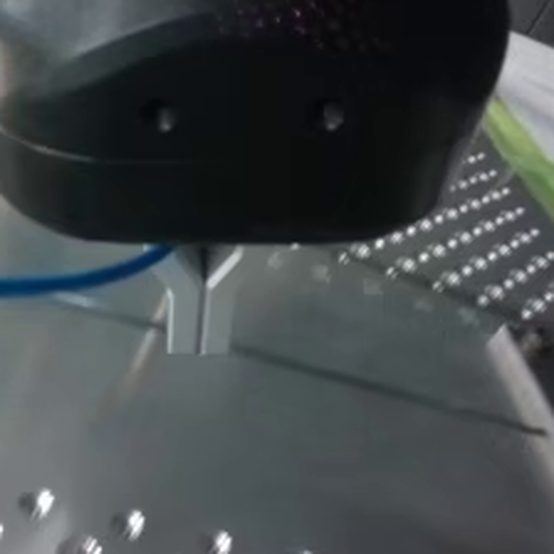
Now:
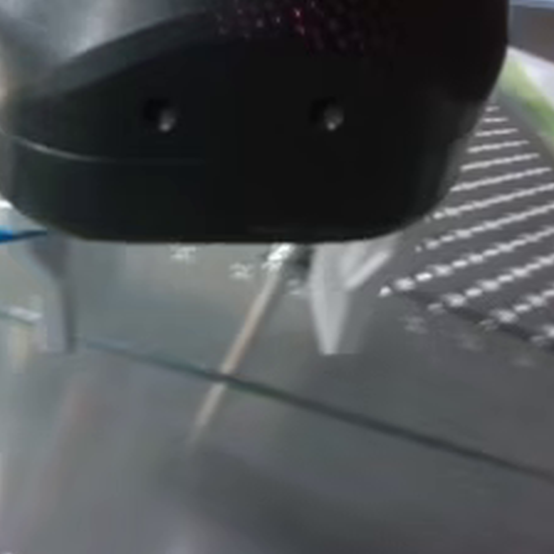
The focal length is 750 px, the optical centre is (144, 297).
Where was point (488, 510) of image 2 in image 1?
[378, 432]
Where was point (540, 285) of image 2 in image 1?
[445, 236]
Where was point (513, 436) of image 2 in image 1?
[406, 370]
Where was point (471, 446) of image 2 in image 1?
[367, 378]
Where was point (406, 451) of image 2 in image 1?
[310, 383]
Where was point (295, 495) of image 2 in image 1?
[208, 421]
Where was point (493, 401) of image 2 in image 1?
[391, 340]
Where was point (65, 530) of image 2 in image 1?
[2, 451]
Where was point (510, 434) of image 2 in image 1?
[404, 367]
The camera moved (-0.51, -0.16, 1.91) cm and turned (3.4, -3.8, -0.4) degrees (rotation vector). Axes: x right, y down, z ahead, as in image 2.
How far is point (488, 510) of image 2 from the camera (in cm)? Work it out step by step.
Match in image 1: (378, 432)
Lens distortion: small
With the camera's turn undone = (378, 432) rotated by (-3.4, 3.8, 0.4) degrees = (436, 484)
Shift in x = 436 − 488 = -52 px
Pixels from centre = 436 − 144 = 292 px
Depth = (focal length × move right − pixels from centre × move ahead) ÷ shift = (750 × (-0.51) − 292 × 1.91) ÷ (-52) = (-382.5 − 557.72) ÷ (-52) = -940.22 ÷ (-52) = 18.1 cm
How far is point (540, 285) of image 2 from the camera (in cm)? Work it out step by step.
Match in image 1: (445, 236)
Lens distortion: small
With the camera's turn undone = (445, 236) rotated by (-3.4, 3.8, 0.4) degrees = (504, 282)
Shift in x = 504 − 540 = -36 px
Pixels from centre = 504 − 144 = 360 px
Depth = (focal length × move right − pixels from centre × move ahead) ÷ shift = (750 × (-0.51) − 360 × 1.91) ÷ (-36) = (-382.5 − 687.6) ÷ (-36) = -1070.1 ÷ (-36) = 29.7 cm
